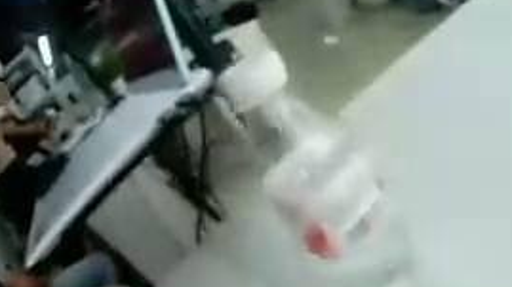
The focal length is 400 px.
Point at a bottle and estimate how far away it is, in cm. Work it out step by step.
Pixel: (320, 179)
Endpoints: (275, 208), (359, 146)
Span in pixels = √((359 − 275)² + (208 − 146)²) = 104 px
Real span ≈ 5.4 cm
Depth = focal length × real span ÷ span in pixels = 400 × 5.4 ÷ 104 = 20.8 cm
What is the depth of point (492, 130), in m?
0.34
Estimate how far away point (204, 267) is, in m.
0.41
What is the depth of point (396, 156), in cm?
38.2
